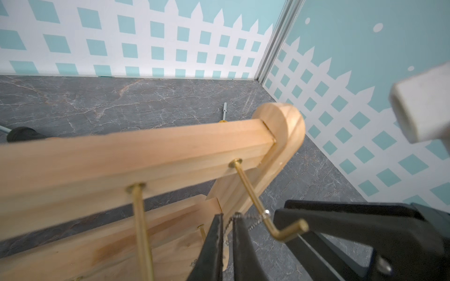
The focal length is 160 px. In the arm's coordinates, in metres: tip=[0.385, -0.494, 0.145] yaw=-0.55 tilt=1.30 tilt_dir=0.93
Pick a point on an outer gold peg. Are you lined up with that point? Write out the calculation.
Outer gold peg: pixel (253, 197)
Spot straight below the gripper: (227, 225)
Error right in the picture ≈ -0.002 m
Error up in the picture ≈ -0.005 m, ignoring height (the point only appears above the landing spot because of the viewpoint)
Picture right, in the arm's axes = (cos(yaw), sin(yaw)) = (cos(-0.55), sin(-0.55)) = (0.853, -0.523)
Picture up, in the arm's axes = (-sin(yaw), cos(yaw)) = (0.523, 0.853)
Move = error right * picture right + error up * picture up = -0.002 * (0.853, -0.523) + (-0.005) * (0.523, 0.853) = (-0.004, -0.003) m
Target = tip + move = (0.385, -0.494) + (-0.004, -0.003) = (0.381, -0.497) m
Distance to move = sqrt((-0.004)^2 + (-0.003)^2) = 0.005 m
Lined up (within 0.02 m)? 0.005 < 0.02, so yes
